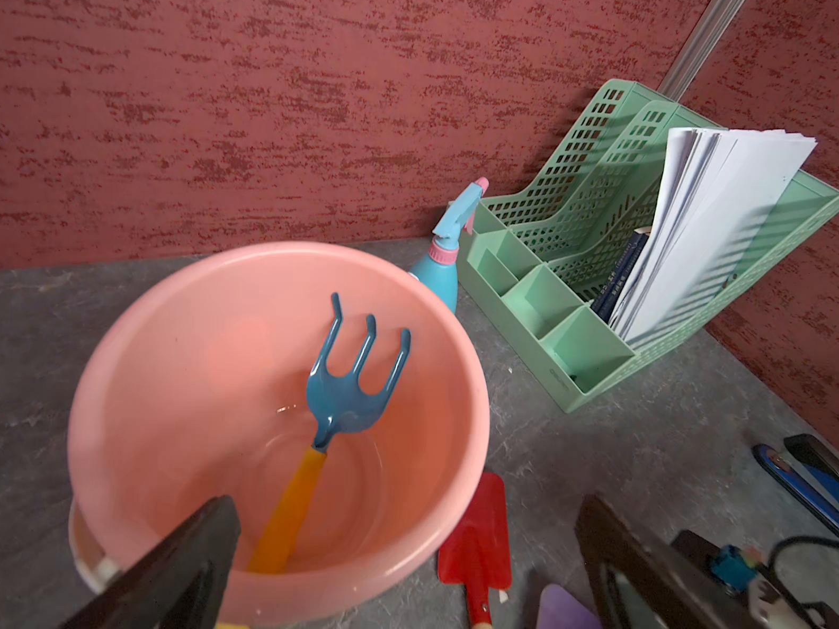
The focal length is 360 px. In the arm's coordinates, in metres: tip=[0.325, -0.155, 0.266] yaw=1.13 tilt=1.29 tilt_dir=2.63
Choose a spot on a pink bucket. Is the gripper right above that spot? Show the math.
Pink bucket: at (277, 247)
Spot straight below the gripper: (365, 581)
Gap right in the picture ≈ -0.082 m
Gap up in the picture ≈ 0.189 m
Picture right, in the arm's axes = (cos(yaw), sin(yaw)) = (cos(1.13), sin(1.13)) = (0.427, 0.904)
Picture up, in the arm's axes = (-sin(yaw), cos(yaw)) = (-0.904, 0.427)
Move = gap right × picture right + gap up × picture up = -0.082 × (0.427, 0.904) + 0.189 × (-0.904, 0.427) = (-0.206, 0.007) m
Target = tip + move = (0.325, -0.155) + (-0.206, 0.007) = (0.119, -0.148) m
Distance to move = √((-0.206)² + 0.007²) = 0.206 m
Lined up (within 0.02 m)? 0.206 ≥ 0.02, so no
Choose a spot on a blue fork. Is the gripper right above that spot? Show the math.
Blue fork: at (355, 374)
Spot straight below the gripper: (365, 581)
Gap right in the picture ≈ -0.011 m
Gap up in the picture ≈ 0.144 m
Picture right, in the arm's axes = (cos(yaw), sin(yaw)) = (cos(1.13), sin(1.13)) = (0.427, 0.904)
Picture up, in the arm's axes = (-sin(yaw), cos(yaw)) = (-0.904, 0.427)
Move = gap right × picture right + gap up × picture up = -0.011 × (0.427, 0.904) + 0.144 × (-0.904, 0.427) = (-0.135, 0.052) m
Target = tip + move = (0.325, -0.155) + (-0.135, 0.052) = (0.190, -0.103) m
Distance to move = √((-0.135)² + 0.052²) = 0.145 m
Lined up (within 0.02 m)? 0.145 ≥ 0.02, so no
